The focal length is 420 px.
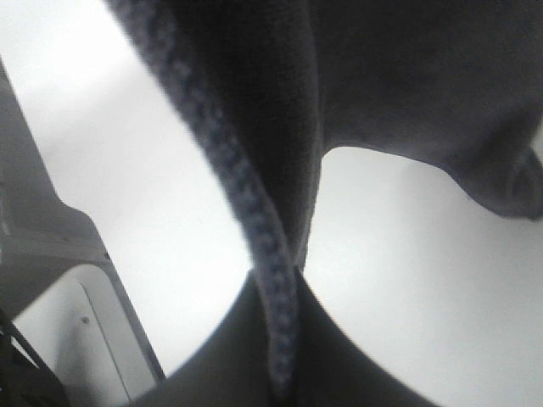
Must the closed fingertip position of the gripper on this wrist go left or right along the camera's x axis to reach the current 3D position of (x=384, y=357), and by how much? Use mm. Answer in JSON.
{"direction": "right", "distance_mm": 68}

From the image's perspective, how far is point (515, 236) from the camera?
0.240 metres

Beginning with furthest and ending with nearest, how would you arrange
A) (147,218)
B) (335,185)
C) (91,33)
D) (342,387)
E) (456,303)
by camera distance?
1. (91,33)
2. (147,218)
3. (335,185)
4. (456,303)
5. (342,387)

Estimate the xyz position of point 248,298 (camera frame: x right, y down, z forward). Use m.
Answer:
(-0.005, 0.025, 0.097)

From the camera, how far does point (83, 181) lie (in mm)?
410

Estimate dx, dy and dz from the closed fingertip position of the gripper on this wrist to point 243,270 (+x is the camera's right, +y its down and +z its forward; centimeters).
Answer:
(-2.0, 2.9, 18.8)

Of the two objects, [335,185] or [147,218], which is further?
[147,218]

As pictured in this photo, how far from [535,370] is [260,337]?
210mm

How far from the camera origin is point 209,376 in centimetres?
6.8

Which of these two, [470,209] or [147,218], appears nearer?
[470,209]

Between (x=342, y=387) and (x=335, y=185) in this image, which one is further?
(x=335, y=185)

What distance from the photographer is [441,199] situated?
10.29 inches

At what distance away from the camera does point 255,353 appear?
76mm

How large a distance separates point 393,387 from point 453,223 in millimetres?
211

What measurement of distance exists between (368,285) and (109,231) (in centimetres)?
23.3

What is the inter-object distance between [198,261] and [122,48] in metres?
0.243

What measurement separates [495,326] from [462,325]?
0.054 feet

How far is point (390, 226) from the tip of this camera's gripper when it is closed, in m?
0.169

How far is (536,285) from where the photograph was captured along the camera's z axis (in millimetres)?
231

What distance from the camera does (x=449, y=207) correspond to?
259mm

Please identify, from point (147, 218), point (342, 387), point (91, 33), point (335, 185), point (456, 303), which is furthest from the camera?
point (91, 33)

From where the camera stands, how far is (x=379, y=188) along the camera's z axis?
0.279m

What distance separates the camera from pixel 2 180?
71.8 centimetres

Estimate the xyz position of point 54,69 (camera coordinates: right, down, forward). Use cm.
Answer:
(-24.0, -13.3, 47.5)

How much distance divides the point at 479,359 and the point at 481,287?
1.54 inches

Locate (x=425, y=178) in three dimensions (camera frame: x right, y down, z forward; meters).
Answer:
(0.097, -0.006, 0.268)

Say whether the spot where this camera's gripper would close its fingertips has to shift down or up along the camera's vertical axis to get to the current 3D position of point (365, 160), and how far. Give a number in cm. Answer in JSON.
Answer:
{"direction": "up", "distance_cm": 5.0}
